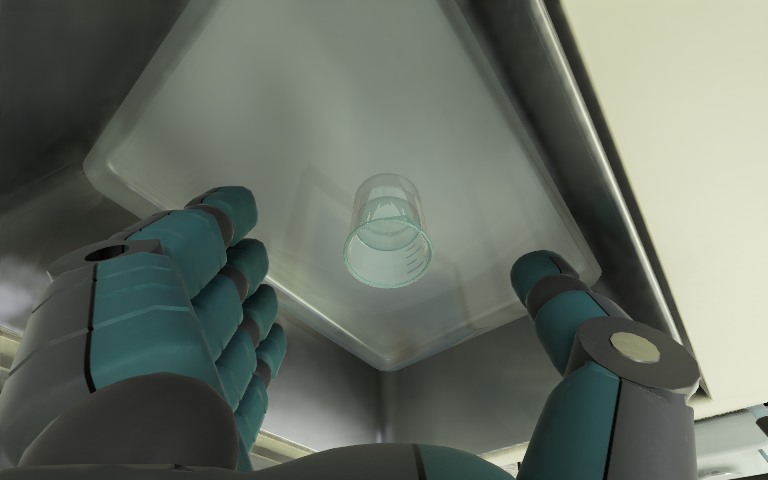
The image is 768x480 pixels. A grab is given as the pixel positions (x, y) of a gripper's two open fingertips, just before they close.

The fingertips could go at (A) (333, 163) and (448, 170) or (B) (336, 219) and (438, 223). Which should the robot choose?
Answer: B

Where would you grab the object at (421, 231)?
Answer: [[331, 228], [443, 226]]

